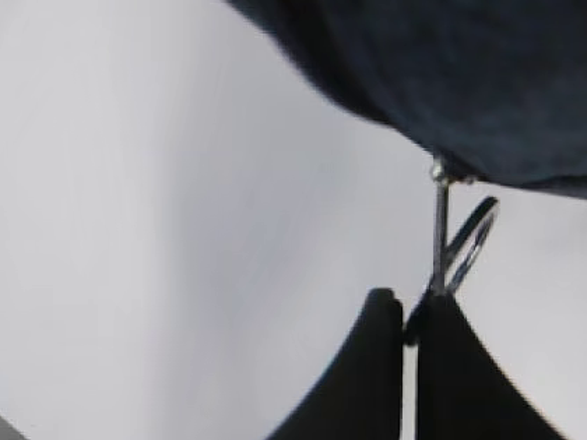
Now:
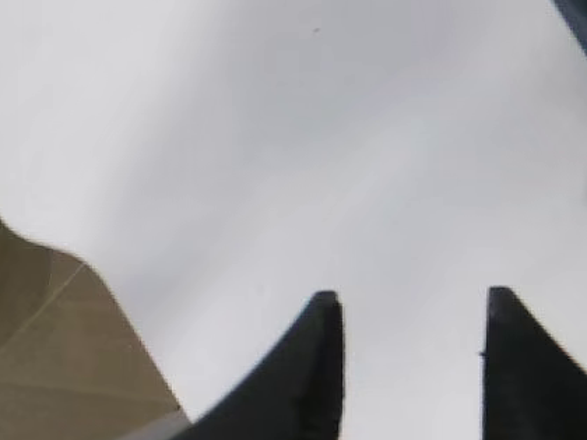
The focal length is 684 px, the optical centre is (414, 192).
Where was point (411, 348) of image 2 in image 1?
hidden
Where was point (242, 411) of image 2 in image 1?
on the gripper
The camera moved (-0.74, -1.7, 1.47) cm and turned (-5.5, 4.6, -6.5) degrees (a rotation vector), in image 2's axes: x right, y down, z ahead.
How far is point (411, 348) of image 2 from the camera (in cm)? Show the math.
Match in image 1: hidden, so can't triangulate
Estimated depth: about 22.7 cm
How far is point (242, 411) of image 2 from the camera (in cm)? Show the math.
Match in image 1: it moves with the camera, so can't triangulate
Estimated depth: about 8.2 cm
